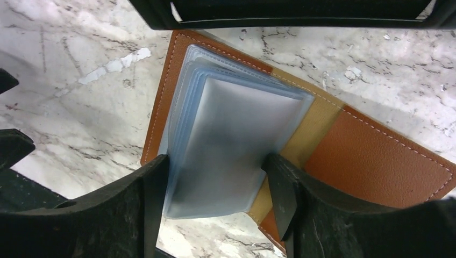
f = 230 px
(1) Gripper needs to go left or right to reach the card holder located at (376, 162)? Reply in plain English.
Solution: Hmm, right.
